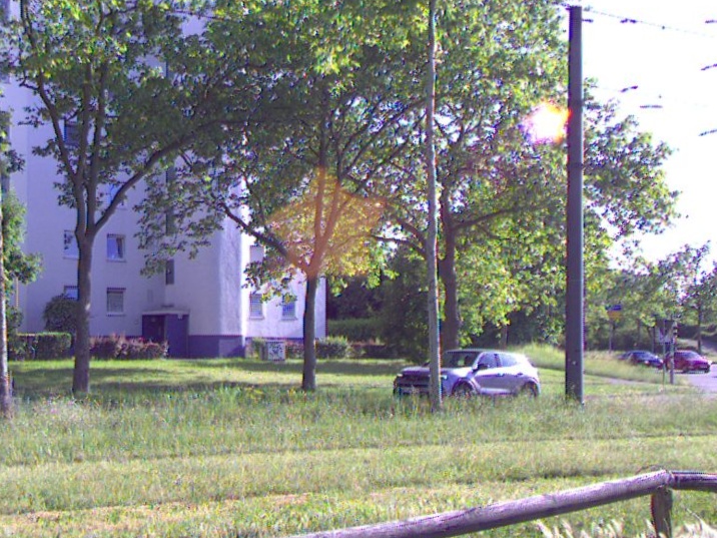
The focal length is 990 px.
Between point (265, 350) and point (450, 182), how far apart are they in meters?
12.7

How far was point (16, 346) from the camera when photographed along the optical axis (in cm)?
4165

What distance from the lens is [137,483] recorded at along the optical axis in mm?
8592

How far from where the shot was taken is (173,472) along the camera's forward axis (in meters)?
8.99

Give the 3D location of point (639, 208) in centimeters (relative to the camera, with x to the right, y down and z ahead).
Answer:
(879, -177, 3477)

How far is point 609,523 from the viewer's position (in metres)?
7.95

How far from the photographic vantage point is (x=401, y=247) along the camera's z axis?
144 feet

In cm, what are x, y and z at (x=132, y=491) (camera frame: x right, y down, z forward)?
(-196, 187, 836)

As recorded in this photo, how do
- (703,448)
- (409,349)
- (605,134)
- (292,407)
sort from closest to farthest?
(703,448) < (292,407) < (605,134) < (409,349)

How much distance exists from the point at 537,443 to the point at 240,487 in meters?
4.66

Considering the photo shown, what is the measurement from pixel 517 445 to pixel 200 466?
13.4 feet

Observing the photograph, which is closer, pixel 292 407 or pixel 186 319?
pixel 292 407

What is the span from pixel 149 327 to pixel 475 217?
856 inches

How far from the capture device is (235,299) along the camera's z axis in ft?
172

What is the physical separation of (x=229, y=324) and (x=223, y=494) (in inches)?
1729

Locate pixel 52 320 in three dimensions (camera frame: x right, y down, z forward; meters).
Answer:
(-14.66, 2.32, 45.90)

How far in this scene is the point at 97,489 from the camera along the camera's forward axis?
811 cm

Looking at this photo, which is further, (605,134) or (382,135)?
(605,134)

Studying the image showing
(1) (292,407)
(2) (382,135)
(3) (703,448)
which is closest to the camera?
(3) (703,448)

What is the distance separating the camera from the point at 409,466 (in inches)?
406

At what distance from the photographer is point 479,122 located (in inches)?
1295

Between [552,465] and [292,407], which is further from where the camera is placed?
[292,407]

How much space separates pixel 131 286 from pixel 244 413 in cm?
3998
